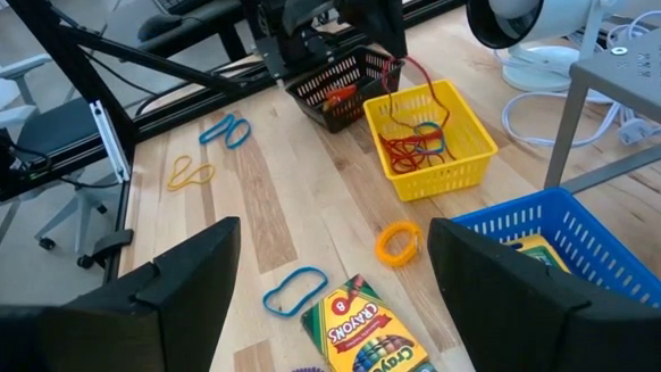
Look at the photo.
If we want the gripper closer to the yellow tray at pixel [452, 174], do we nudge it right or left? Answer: right
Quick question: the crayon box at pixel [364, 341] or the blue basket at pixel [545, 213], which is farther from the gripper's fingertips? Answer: blue basket
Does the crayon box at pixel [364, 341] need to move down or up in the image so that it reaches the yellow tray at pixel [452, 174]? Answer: up
